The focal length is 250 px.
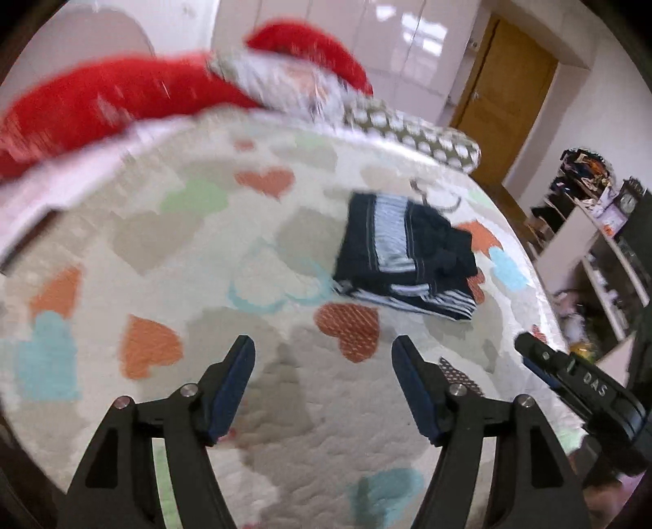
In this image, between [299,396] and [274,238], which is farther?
[274,238]

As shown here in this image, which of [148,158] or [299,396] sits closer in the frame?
[299,396]

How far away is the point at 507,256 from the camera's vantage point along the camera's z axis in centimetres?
34.9

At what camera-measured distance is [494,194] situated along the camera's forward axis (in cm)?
237.5

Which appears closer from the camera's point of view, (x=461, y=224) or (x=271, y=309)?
(x=271, y=309)

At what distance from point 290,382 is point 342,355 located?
4.8 centimetres

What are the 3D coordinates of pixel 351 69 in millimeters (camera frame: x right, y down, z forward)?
(102, -753, 693)

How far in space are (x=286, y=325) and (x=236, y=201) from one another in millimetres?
184

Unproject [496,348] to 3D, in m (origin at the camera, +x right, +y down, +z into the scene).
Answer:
(0.197, 0.085, 0.226)

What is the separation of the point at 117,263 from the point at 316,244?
22.1 cm

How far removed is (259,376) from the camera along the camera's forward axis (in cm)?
16.7

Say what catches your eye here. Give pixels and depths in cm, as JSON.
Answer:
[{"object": "bed", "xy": [253, 252], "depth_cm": 24.5}, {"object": "pants", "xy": [403, 256], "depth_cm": 21.3}, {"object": "wooden door", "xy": [505, 101], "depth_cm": 170.2}]

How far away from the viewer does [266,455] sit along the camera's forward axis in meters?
0.130

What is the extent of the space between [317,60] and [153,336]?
2.957 feet

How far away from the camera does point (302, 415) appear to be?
6.09 inches

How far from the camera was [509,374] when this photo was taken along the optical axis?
0.671 feet

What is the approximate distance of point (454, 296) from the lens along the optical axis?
235 millimetres

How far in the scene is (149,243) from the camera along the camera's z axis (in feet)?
0.731
